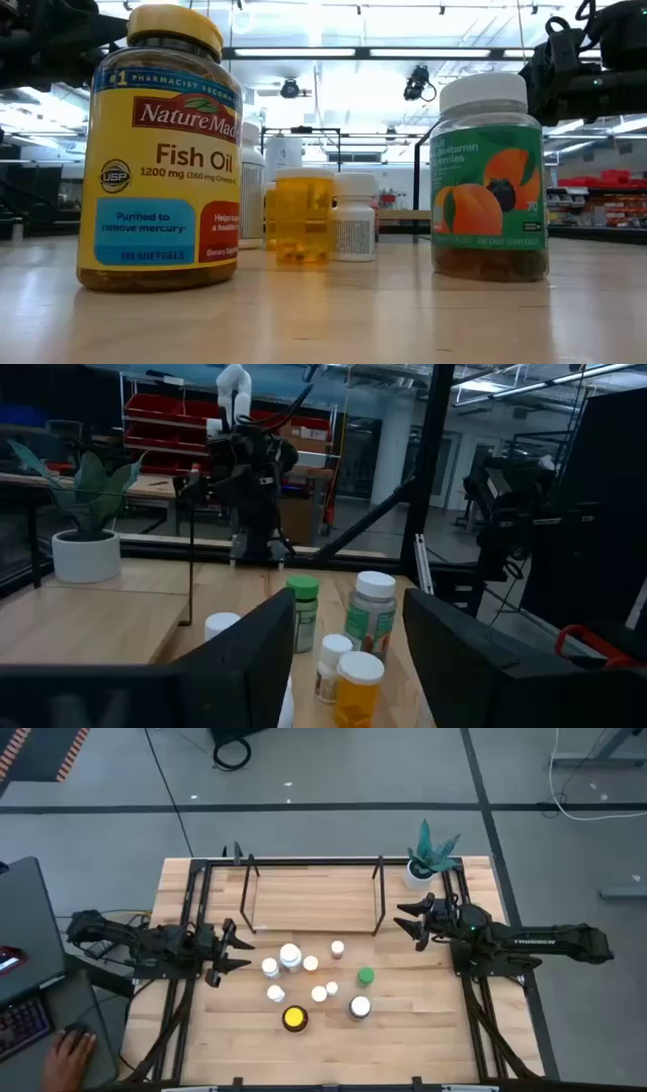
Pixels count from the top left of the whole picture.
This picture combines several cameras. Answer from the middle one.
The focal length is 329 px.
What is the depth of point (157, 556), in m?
0.72
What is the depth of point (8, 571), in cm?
53.6
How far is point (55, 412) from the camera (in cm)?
362.5
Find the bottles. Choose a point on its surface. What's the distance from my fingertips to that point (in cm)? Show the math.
Where the fingertips would meet: at (356, 606), depth ≈ 11.0 cm
Bottles: at (369, 612), depth ≈ 38.9 cm
Forward = object depth − fingertip depth = 38.9 − 11.0 = 27.9 cm
Right of the fingertips ≈ 4.2 cm
Down from the fingertips ≈ 5.6 cm
Distance = √(forward² + right² + down²) = √(27.9² + 4.2² + 5.6²) = 28.8 cm
